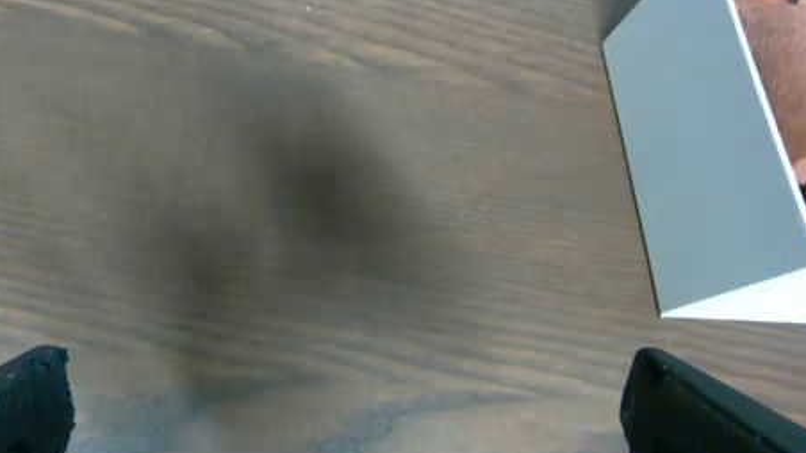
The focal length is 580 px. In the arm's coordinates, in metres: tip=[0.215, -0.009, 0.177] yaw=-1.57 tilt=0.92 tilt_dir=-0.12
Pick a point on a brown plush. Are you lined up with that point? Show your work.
Brown plush: at (801, 50)
Spot straight below the gripper: (267, 429)
Error right in the image: about 0.244 m
Error up in the image: about 0.169 m
Image right, in the arm's axes = (cos(yaw), sin(yaw)) = (cos(-1.57), sin(-1.57)) = (0.001, -1.000)
Image up, in the arm's axes = (-sin(yaw), cos(yaw)) = (1.000, 0.001)
Move = error right * image right + error up * image up = 0.244 * (0.001, -1.000) + 0.169 * (1.000, 0.001) = (0.169, -0.244) m
Target = tip + move = (0.215, -0.009) + (0.169, -0.244) = (0.384, -0.253) m
Distance to move = sqrt(0.169^2 + (-0.244)^2) = 0.297 m
Lined up (within 0.02 m)? 0.297 >= 0.02, so no
